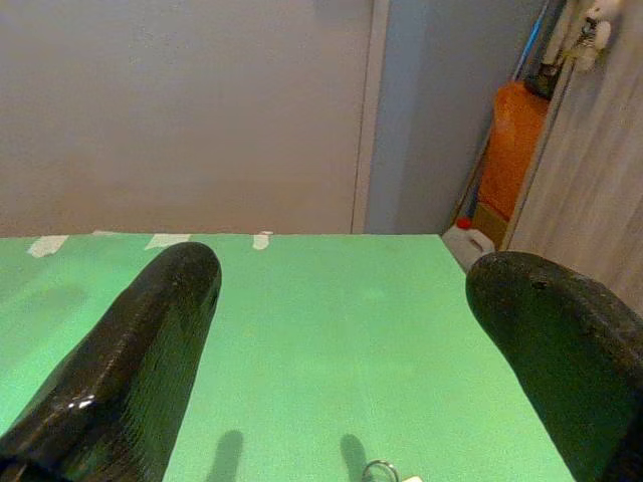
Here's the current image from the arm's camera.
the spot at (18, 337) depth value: 35.2 cm
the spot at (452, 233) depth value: 101.6 cm
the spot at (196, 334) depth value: 8.6 cm
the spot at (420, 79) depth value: 91.0 cm
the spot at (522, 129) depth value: 85.5 cm
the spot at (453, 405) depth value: 30.7 cm
